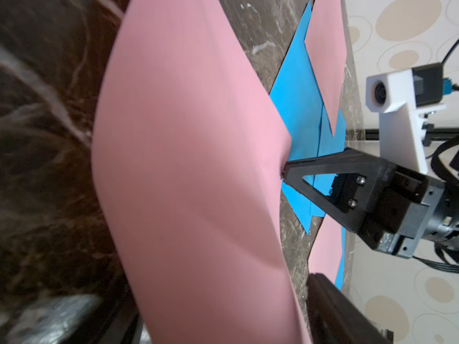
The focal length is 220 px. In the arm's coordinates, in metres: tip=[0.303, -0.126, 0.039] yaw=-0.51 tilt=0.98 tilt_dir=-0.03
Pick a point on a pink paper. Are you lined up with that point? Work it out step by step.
Pink paper: pixel (325, 42)
Where the gripper would land if lowered vertically: (174, 259)
Error right in the image: about 0.277 m
Error up in the image: about 0.191 m
Image right, in the arm's axes = (cos(yaw), sin(yaw)) = (cos(-0.51), sin(-0.51)) = (0.873, -0.488)
Image up, in the arm's axes = (-sin(yaw), cos(yaw)) = (0.488, 0.873)
Move = error right * image right + error up * image up = 0.277 * (0.873, -0.488) + 0.191 * (0.488, 0.873) = (0.335, 0.032) m
Target = tip + move = (0.303, -0.126) + (0.335, 0.032) = (0.638, -0.094) m
Distance to move = sqrt(0.335^2 + 0.032^2) = 0.337 m
Lined up (within 0.02 m)? 0.337 >= 0.02, so no
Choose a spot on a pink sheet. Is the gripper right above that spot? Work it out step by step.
Pink sheet: pixel (325, 255)
Where the gripper would land if lowered vertically: (174, 259)
Error right in the image: about 0.319 m
Error up in the image: about -0.123 m
Image right, in the arm's axes = (cos(yaw), sin(yaw)) = (cos(-0.51), sin(-0.51)) = (0.873, -0.488)
Image up, in the arm's axes = (-sin(yaw), cos(yaw)) = (0.488, 0.873)
Move = error right * image right + error up * image up = 0.319 * (0.873, -0.488) + (-0.123) * (0.488, 0.873) = (0.218, -0.263) m
Target = tip + move = (0.303, -0.126) + (0.218, -0.263) = (0.521, -0.389) m
Distance to move = sqrt(0.218^2 + (-0.263)^2) = 0.342 m
Lined up (within 0.02 m)? 0.342 >= 0.02, so no
